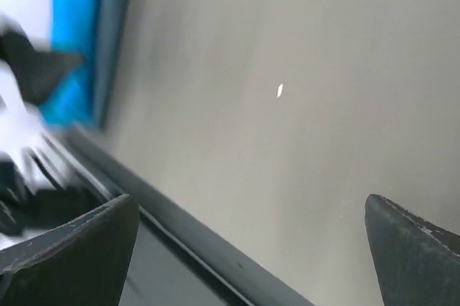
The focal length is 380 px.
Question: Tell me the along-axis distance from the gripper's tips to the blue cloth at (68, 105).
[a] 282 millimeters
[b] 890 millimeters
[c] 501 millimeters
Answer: a

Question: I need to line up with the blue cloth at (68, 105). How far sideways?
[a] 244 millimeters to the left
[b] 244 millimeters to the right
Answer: a

